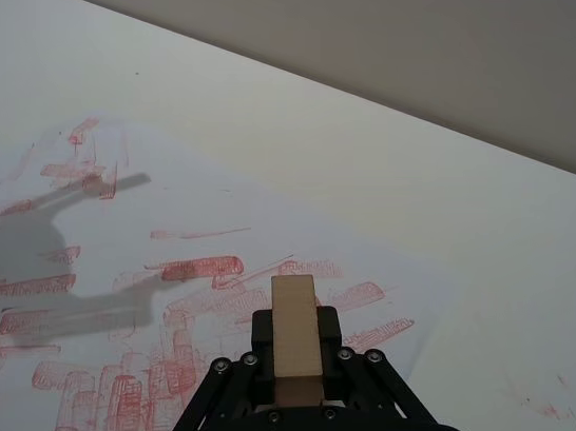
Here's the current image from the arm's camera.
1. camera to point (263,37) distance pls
39.0 centimeters.
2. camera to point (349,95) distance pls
34.8 centimeters.
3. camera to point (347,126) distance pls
31.2 centimeters.
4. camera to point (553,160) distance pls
31.1 centimeters.
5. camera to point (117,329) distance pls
19.0 centimeters.
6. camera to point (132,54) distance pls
37.8 centimeters.
